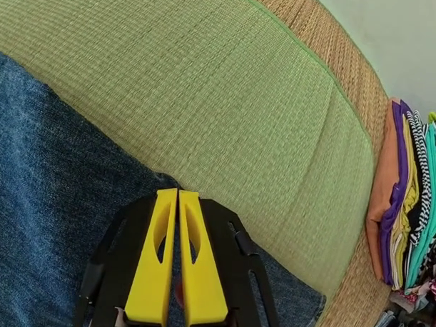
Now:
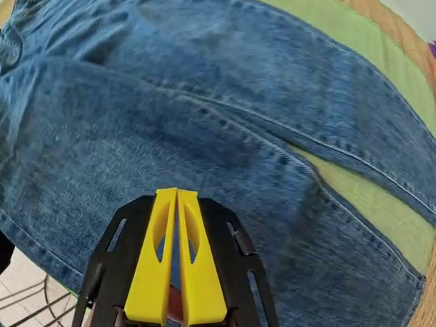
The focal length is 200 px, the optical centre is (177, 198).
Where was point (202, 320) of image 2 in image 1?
on the gripper
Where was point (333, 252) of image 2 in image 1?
out of view
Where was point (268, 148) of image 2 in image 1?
hidden
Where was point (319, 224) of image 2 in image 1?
out of view
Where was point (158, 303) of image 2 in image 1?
on the gripper
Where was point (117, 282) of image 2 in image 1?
on the gripper
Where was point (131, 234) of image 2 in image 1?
on the gripper
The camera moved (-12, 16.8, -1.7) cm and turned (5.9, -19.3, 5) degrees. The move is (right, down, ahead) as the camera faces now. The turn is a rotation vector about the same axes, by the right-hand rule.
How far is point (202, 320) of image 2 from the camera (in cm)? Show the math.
Match in image 1: it moves with the camera, so can't triangulate
Estimated depth: about 5.9 cm
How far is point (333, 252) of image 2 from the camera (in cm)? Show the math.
Match in image 1: out of view, so can't triangulate
Estimated depth: about 18.5 cm
